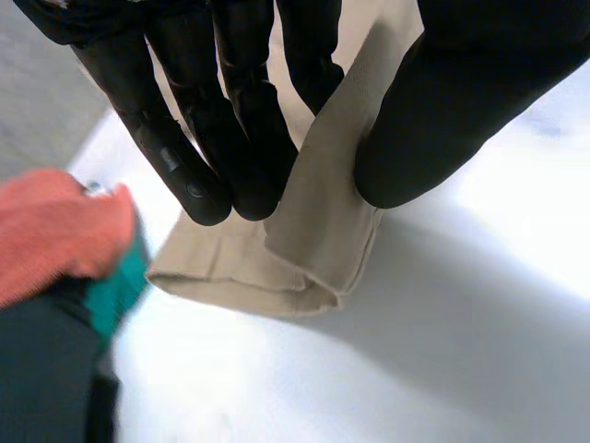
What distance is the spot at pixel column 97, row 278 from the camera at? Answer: 32.1 cm
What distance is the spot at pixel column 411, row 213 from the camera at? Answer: 21.0 cm
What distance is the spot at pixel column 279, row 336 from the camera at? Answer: 21.6 cm
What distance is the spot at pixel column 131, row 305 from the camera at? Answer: 30.3 cm
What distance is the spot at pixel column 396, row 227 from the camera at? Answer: 21.0 cm
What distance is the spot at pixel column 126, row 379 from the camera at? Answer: 26.2 cm
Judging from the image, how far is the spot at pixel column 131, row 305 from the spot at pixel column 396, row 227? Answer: 22.8 cm
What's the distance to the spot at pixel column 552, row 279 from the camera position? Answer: 16.9 cm
